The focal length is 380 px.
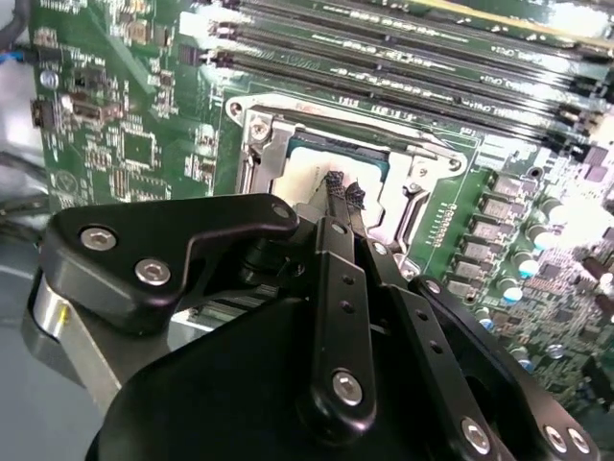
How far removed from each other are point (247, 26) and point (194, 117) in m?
0.045

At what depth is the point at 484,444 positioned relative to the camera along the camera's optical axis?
6.4cm

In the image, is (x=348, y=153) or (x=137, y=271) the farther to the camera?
(x=348, y=153)

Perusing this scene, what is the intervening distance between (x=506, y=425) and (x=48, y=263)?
10.0 centimetres

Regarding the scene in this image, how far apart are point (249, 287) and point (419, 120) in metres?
0.095

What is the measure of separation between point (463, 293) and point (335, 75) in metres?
0.113

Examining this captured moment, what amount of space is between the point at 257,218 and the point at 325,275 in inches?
1.01

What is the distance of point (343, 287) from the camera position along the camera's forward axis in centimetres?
8.9

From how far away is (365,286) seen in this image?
0.309 feet

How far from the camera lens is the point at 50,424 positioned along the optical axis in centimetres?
15.1

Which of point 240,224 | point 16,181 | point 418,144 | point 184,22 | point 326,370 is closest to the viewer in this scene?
point 326,370

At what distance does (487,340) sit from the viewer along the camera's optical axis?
0.333 ft

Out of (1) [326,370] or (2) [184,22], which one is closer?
(1) [326,370]

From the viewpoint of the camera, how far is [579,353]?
187 mm

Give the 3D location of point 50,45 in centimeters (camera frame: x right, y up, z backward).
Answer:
(-11.1, 7.9, -16.3)

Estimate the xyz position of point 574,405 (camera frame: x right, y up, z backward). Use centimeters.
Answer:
(14.4, -9.5, -20.1)

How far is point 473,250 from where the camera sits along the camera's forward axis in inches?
6.48

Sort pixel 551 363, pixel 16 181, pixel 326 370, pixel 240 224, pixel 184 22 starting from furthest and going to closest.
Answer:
1. pixel 16 181
2. pixel 551 363
3. pixel 184 22
4. pixel 240 224
5. pixel 326 370

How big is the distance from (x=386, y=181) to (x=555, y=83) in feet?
0.227

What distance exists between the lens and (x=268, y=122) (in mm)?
157

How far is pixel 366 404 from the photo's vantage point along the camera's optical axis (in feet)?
0.201

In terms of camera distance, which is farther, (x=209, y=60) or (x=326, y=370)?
(x=209, y=60)

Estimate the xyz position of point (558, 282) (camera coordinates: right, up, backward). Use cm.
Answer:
(11.6, -2.5, -17.2)
